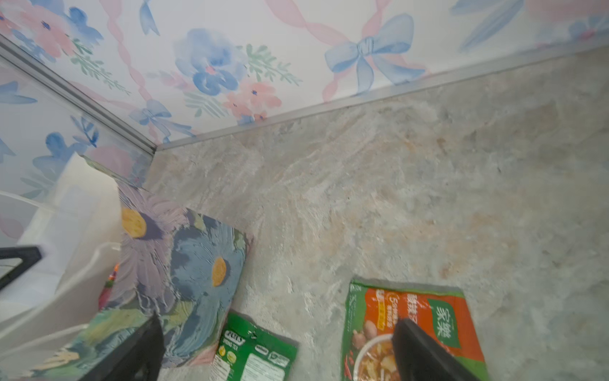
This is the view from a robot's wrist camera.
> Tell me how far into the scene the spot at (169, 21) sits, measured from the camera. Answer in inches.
Somewhere near 16.3 in.
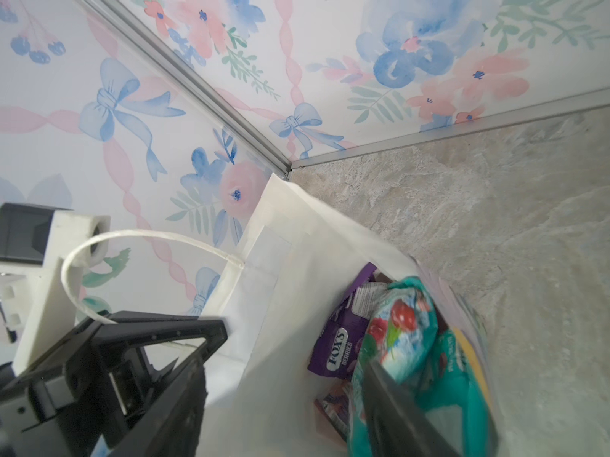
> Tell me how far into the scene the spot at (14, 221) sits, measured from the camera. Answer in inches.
Somewhere near 5.1 in.
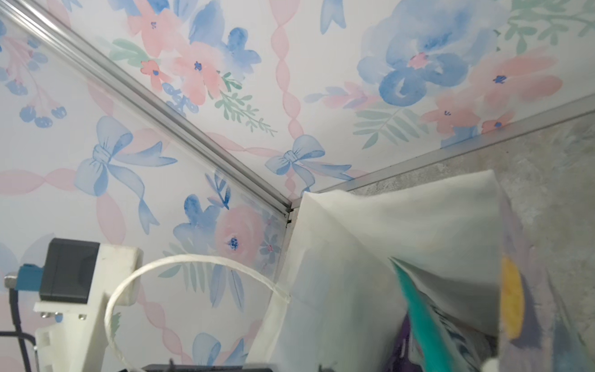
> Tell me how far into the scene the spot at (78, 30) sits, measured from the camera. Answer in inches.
Somewhere near 18.8 in.
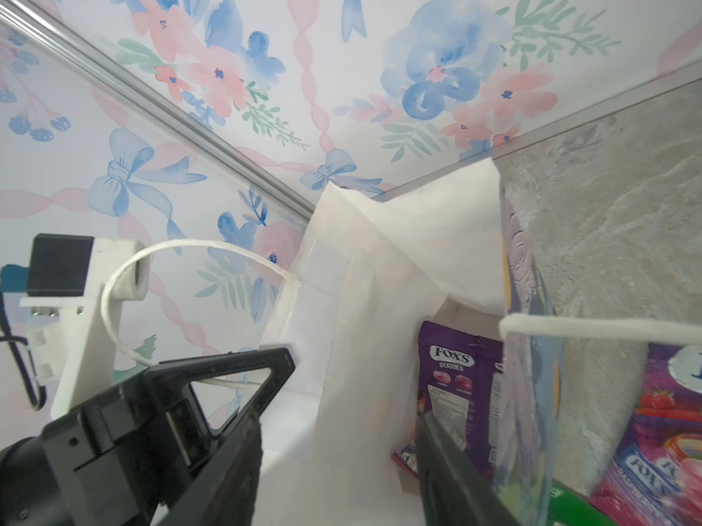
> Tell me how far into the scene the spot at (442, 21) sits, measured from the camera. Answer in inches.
Somewhere near 13.8 in.
